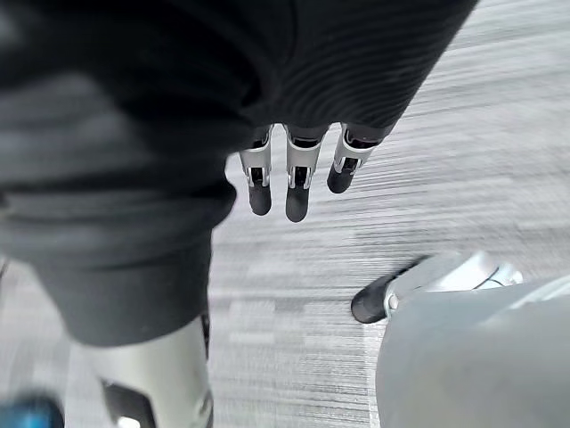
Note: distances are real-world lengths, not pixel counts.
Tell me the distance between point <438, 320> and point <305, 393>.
0.393 meters
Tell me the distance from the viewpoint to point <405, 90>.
0.075 meters
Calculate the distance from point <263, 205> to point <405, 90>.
0.110 meters
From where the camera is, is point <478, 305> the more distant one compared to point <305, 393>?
no
